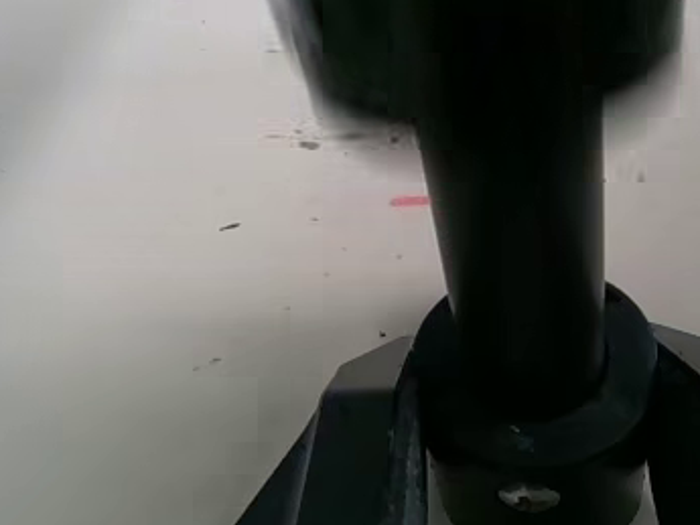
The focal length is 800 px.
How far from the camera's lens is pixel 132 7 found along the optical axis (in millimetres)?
199

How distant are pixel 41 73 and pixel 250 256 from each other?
82 millimetres

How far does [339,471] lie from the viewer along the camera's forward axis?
2.71 inches

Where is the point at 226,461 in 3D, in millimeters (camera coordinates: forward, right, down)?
(107, -16, 26)

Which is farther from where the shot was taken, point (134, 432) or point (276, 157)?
point (276, 157)

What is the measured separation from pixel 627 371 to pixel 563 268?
0.75 inches

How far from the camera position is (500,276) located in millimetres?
67

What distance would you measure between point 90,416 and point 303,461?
0.180ft

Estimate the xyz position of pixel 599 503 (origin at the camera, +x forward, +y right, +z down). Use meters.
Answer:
(0.081, 0.026, 0.025)

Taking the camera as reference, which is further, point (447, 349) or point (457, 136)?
point (447, 349)

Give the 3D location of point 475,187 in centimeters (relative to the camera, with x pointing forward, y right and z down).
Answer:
(6.2, 1.0, -0.6)

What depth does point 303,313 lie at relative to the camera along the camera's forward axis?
0.400 feet

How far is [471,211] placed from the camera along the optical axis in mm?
64

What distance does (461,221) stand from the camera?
65mm

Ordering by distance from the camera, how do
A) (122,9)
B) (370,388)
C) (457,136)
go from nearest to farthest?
(457,136) → (370,388) → (122,9)

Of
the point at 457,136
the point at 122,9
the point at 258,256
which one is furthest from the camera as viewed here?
the point at 122,9

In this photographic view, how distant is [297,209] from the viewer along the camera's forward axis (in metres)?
0.14

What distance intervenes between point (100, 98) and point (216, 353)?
7.8 cm

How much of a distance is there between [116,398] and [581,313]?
0.240 ft

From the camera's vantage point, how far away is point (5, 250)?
145mm

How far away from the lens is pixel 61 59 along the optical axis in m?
0.19

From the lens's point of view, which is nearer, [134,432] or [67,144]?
[134,432]
